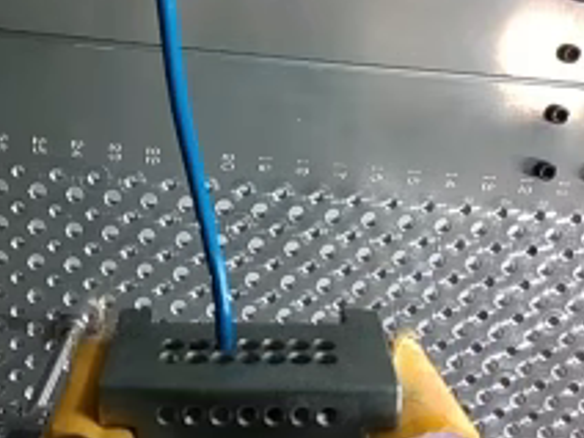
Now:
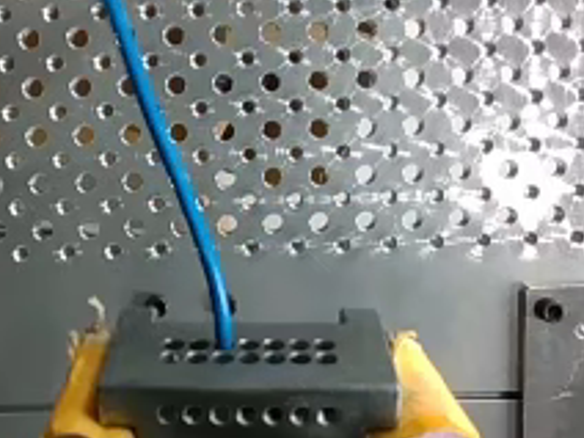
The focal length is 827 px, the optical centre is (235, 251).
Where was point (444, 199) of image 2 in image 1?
out of view
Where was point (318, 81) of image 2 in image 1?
out of view
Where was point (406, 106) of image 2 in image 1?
out of view
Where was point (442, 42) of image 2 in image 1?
out of view
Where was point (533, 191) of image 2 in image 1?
out of view
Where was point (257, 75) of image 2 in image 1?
out of view
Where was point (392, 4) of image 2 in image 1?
out of view
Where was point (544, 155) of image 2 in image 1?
out of view
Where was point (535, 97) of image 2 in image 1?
out of view
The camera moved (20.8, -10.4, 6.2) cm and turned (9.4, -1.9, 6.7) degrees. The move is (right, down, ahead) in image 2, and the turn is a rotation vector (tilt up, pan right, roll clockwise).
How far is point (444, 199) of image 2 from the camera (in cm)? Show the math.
In image 1: out of view, so can't triangulate
Depth ≈ 35.5 cm
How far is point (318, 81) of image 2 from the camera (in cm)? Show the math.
In image 1: out of view, so can't triangulate
Depth ≈ 35.2 cm
